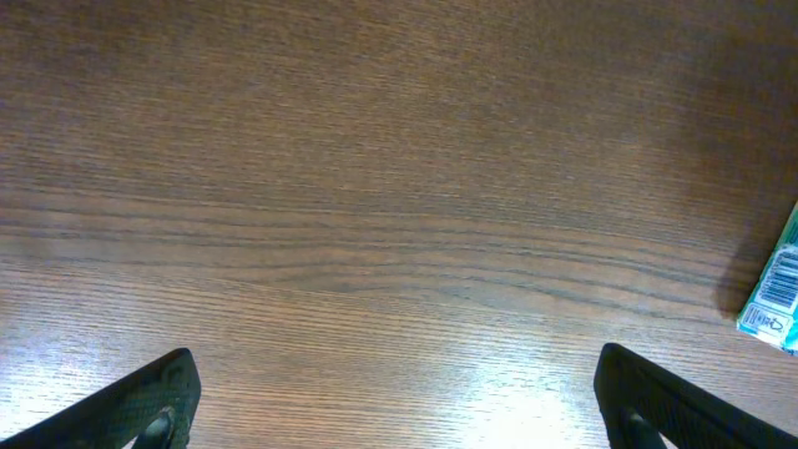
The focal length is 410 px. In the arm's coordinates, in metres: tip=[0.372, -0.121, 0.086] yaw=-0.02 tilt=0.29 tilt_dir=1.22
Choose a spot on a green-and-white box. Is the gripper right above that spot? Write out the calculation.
Green-and-white box: pixel (768, 316)
Going straight down, the gripper lands at: (378, 261)
Gap right in the picture ~ 0.196 m
Gap up in the picture ~ -0.028 m
Picture right, in the arm's axes = (cos(yaw), sin(yaw)) = (cos(-0.02), sin(-0.02)) = (1.000, -0.020)
Picture up, in the arm's axes = (-sin(yaw), cos(yaw)) = (0.020, 1.000)
Move = gap right * picture right + gap up * picture up = 0.196 * (1.000, -0.020) + (-0.028) * (0.020, 1.000) = (0.195, -0.032) m
Goal = tip + move = (0.372, -0.121) + (0.195, -0.032) = (0.567, -0.153) m
Distance to move = sqrt(0.195**2 + (-0.032)**2) = 0.198 m
Lined up (within 0.02 m)? 0.198 >= 0.02, so no
